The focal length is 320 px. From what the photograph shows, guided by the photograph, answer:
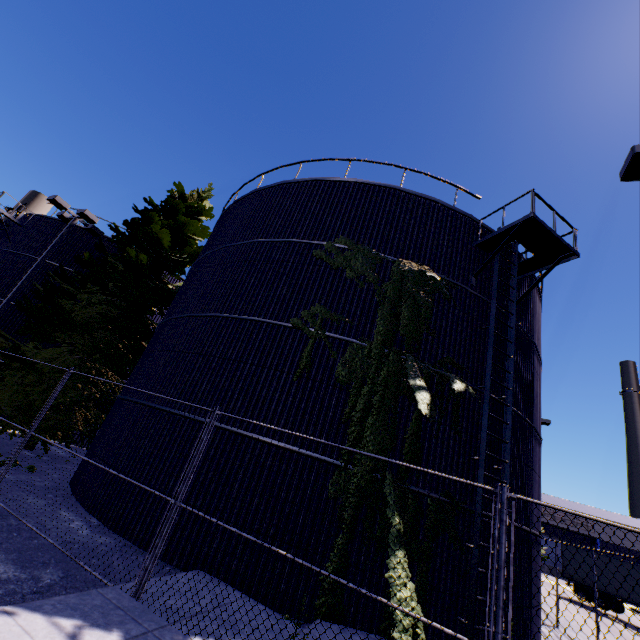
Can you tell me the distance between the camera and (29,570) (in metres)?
5.06

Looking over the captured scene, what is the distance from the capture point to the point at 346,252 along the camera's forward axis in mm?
10156

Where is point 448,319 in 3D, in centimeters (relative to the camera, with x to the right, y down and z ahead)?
(389, -2, 968)

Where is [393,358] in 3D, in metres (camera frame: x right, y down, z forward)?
(1.98, 1.04, 8.64)

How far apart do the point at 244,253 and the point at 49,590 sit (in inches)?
365

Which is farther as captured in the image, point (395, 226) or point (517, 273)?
point (517, 273)

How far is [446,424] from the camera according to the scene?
8469 mm

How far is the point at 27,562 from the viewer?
5.25 meters

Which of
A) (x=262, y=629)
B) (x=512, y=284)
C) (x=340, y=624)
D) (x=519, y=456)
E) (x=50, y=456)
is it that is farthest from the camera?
(x=50, y=456)

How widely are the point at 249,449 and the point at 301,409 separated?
5.09 feet

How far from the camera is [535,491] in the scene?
10.2 metres

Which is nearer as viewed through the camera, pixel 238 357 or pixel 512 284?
pixel 238 357

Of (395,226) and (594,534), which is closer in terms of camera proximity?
(395,226)

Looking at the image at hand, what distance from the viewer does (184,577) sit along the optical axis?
6.16 metres

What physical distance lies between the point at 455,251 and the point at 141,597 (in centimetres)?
1141

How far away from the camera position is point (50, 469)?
450 inches

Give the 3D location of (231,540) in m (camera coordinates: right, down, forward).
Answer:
(-1.91, 4.76, 6.91)

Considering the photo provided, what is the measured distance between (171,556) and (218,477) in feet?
5.75

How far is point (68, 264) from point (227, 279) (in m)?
15.6

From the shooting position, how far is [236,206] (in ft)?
46.2

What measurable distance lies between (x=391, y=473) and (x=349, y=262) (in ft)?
19.6

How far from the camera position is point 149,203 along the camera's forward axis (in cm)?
1764

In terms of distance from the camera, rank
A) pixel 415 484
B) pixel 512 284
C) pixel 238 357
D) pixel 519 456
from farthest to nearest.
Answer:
pixel 512 284, pixel 519 456, pixel 238 357, pixel 415 484
